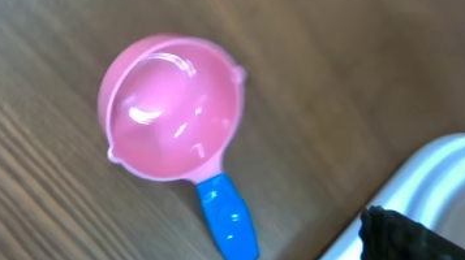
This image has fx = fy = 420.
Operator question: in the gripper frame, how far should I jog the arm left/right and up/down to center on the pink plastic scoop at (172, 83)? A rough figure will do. left by 4 mm, then down by 30 mm
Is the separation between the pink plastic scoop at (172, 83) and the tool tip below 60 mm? no
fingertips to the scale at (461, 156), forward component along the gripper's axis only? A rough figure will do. 159 mm
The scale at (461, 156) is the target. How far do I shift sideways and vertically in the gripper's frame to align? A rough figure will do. right by 189 mm, then down by 97 mm
